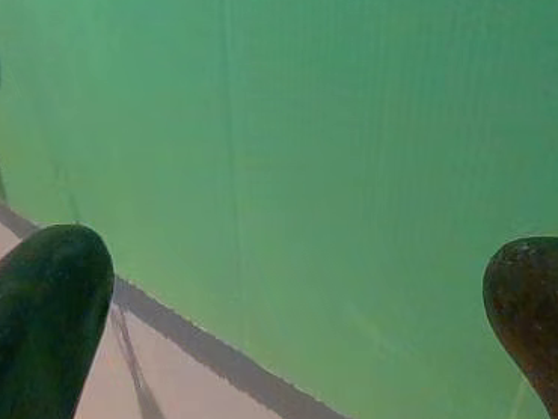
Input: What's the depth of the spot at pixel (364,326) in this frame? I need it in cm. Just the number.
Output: 22
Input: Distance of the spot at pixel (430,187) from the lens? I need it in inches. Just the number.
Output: 7
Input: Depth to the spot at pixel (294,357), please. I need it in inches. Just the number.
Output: 10
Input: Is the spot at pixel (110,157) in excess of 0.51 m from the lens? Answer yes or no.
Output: No.
